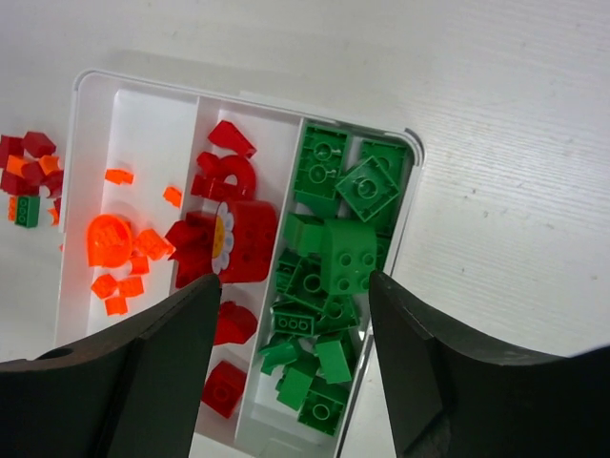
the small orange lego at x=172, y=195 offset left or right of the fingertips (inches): 4.2 left
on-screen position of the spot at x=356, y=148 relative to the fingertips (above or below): above
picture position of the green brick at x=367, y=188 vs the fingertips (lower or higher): higher
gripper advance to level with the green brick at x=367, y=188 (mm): 103
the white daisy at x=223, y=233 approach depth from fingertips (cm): 9.4
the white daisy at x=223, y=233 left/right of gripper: left
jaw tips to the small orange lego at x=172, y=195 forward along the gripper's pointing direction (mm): 145
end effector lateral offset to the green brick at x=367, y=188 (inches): 1.8 right
